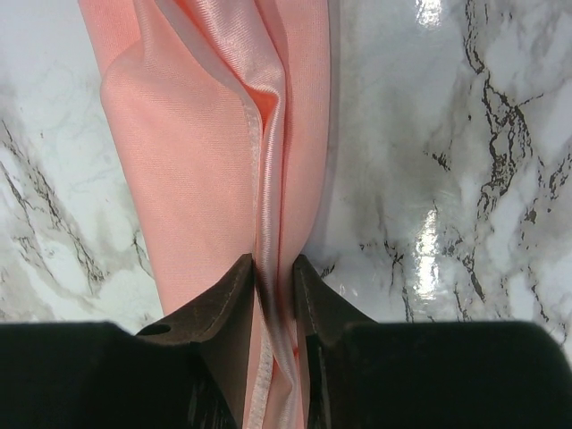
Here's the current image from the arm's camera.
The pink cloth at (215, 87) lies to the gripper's left.
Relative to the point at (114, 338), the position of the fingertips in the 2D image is higher.
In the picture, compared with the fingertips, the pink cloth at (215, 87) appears higher.
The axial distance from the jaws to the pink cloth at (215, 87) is 0.033 metres.
